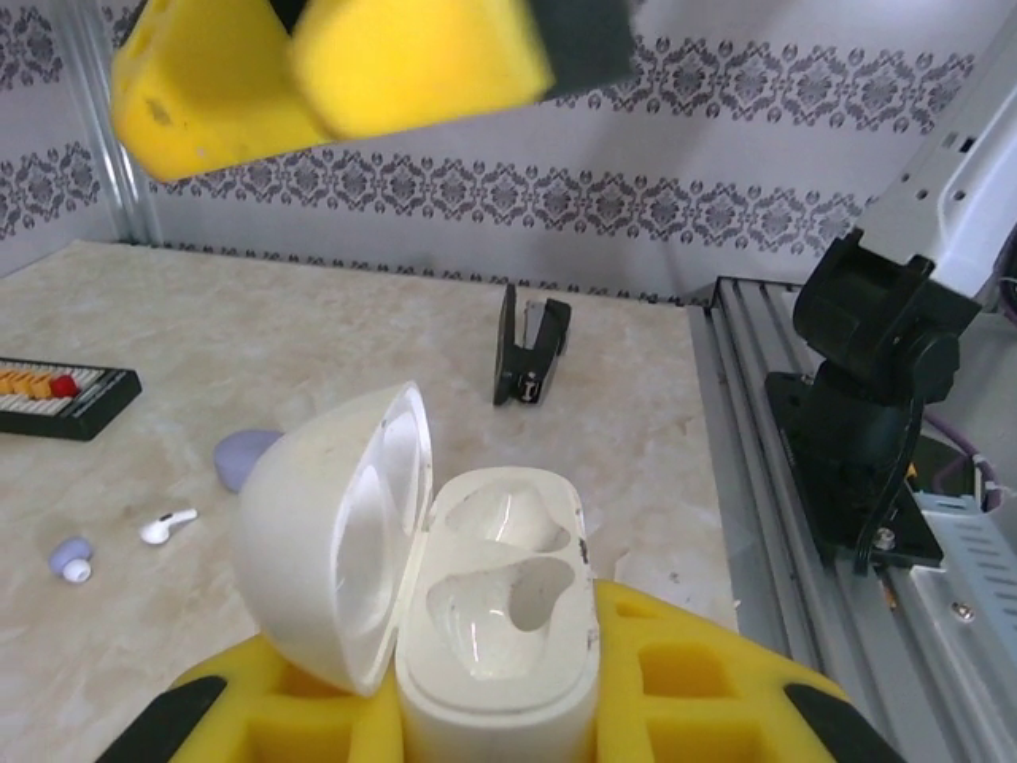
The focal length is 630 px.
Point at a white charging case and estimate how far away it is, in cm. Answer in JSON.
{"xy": [467, 580], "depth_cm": 7.0}
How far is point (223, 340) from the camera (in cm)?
55.3
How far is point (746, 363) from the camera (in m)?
0.556
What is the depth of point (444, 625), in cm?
6.5
